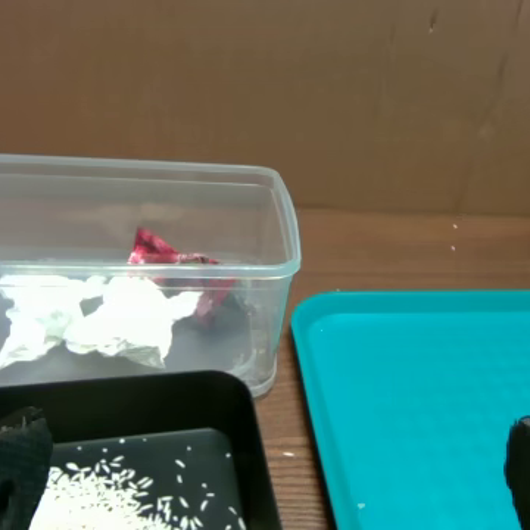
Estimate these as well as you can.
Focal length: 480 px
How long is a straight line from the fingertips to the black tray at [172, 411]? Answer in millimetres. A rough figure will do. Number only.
212

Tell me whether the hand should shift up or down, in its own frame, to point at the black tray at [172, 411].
down

